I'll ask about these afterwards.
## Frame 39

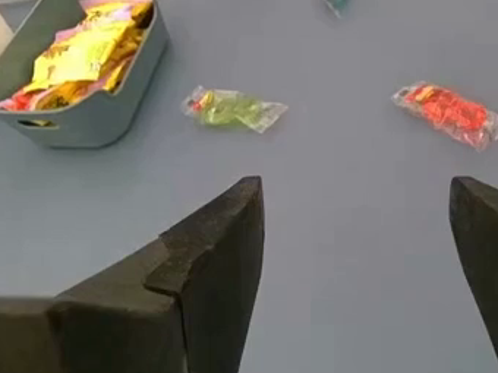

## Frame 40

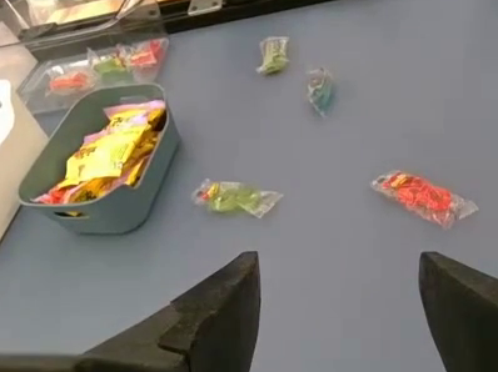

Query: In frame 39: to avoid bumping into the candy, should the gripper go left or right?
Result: left
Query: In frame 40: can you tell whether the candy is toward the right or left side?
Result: right
